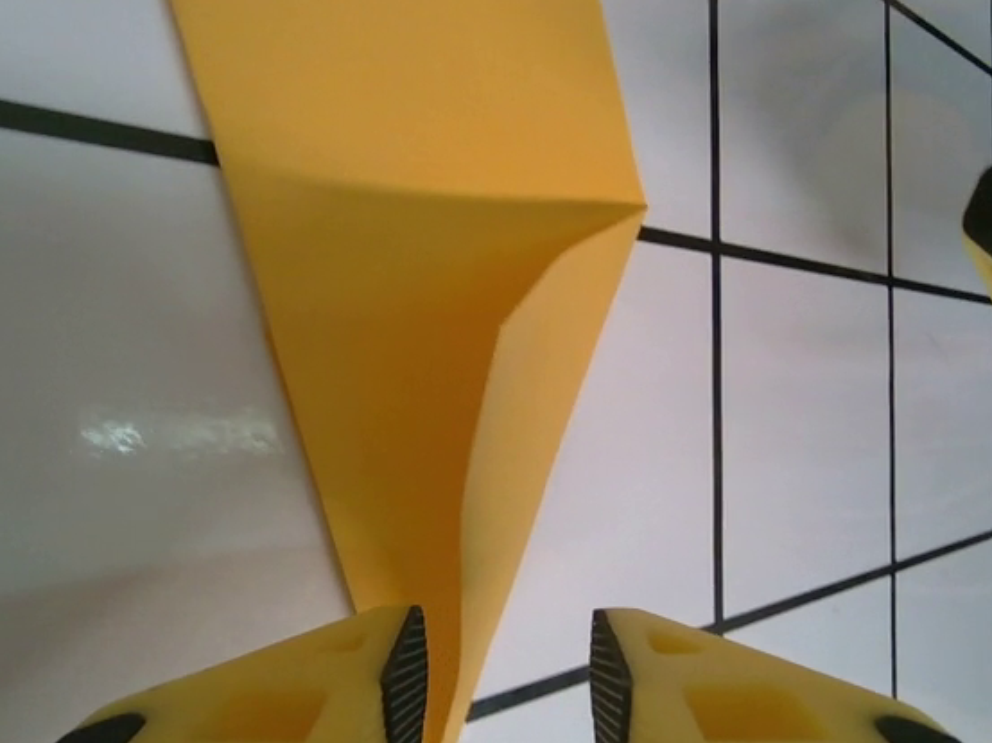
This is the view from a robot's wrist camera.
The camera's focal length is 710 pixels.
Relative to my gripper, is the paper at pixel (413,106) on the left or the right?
Looks like left.
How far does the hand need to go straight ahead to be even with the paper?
2.8 inches in the pointing direction.
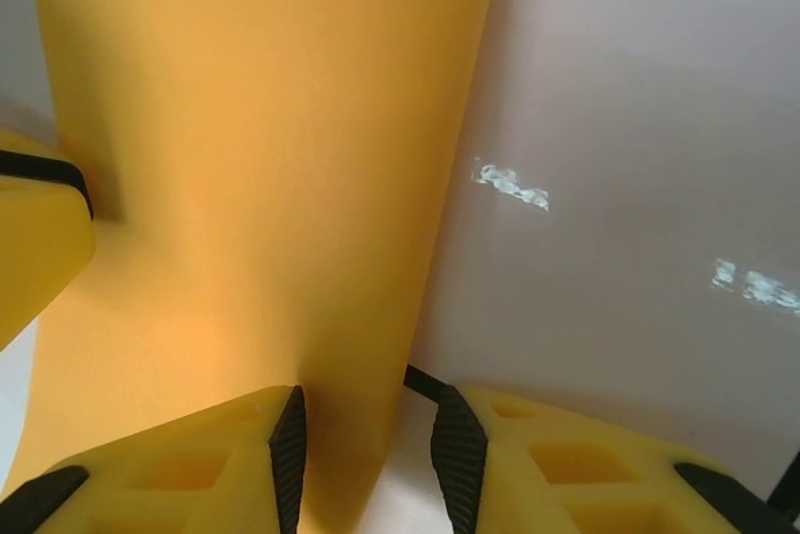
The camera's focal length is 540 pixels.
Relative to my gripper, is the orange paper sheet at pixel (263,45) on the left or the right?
Looks like left.
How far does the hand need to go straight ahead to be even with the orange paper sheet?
1.1 inches in the pointing direction.
